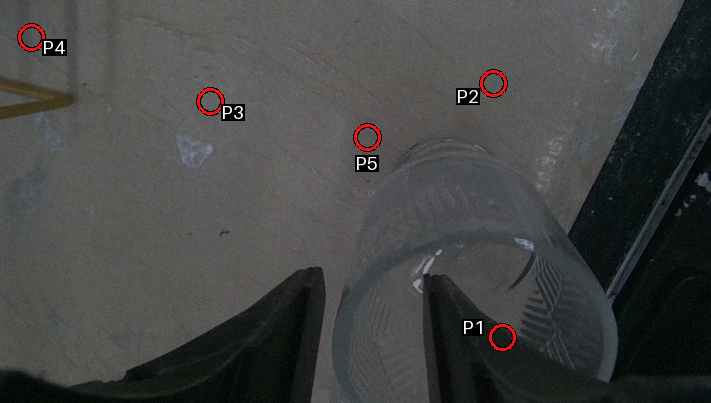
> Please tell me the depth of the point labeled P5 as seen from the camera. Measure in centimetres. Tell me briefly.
Maybe 20.9cm.
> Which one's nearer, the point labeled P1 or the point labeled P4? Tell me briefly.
Looks like the point labeled P1.
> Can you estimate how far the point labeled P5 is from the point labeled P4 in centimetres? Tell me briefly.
Close to 15.3cm.
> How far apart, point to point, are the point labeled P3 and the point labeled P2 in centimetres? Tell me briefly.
About 12.4cm.
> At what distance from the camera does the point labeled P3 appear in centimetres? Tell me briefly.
Around 21.4cm.
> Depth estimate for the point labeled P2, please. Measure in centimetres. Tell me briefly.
Maybe 19.3cm.
